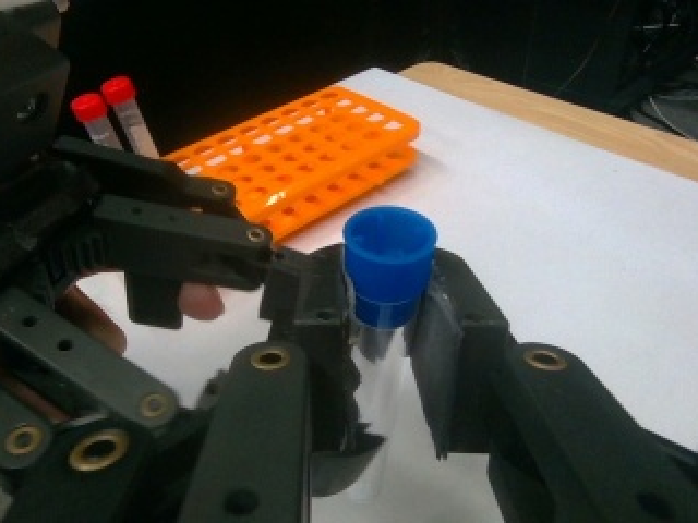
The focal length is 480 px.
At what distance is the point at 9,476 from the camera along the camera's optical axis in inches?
3.10

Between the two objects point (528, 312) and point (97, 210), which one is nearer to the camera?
point (97, 210)

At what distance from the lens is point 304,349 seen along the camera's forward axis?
75 millimetres

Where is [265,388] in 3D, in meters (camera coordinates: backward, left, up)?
(-0.063, 0.011, -0.017)

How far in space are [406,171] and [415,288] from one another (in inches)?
13.91

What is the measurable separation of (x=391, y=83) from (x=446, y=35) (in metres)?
1.114

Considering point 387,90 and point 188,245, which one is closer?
point 188,245

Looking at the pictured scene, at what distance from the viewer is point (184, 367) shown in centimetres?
29.3

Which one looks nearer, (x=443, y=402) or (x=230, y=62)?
(x=443, y=402)

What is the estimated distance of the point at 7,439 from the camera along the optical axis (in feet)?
0.267

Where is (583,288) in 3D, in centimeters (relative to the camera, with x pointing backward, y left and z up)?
(-31.0, -15.1, -1.8)

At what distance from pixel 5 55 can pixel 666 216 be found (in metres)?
0.395

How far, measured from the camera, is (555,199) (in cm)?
37.9

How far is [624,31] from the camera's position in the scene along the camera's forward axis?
1.350 m

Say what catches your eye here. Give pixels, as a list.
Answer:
- blue cap (391, 262)

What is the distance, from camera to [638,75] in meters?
1.601

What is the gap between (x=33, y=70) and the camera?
11.5 cm

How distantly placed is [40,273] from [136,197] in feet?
0.140
